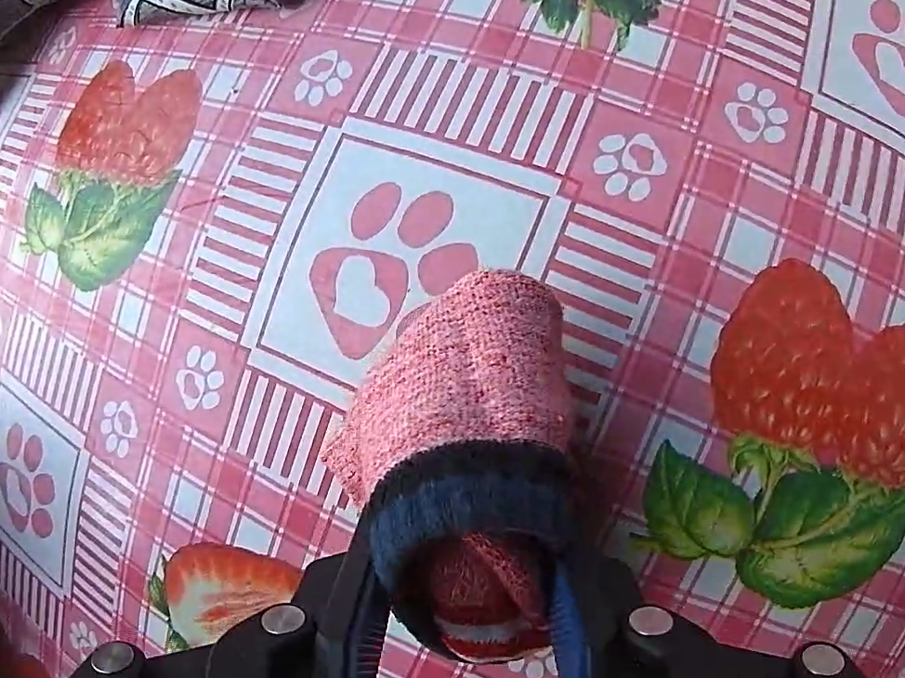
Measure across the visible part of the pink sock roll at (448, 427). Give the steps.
Actual size ~ 7.2 cm
Edges: (448, 290), (448, 653)
Apparent size = 653 - 290 = 363 px
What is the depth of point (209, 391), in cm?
15.8
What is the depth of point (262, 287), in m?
0.15
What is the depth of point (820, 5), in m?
0.12
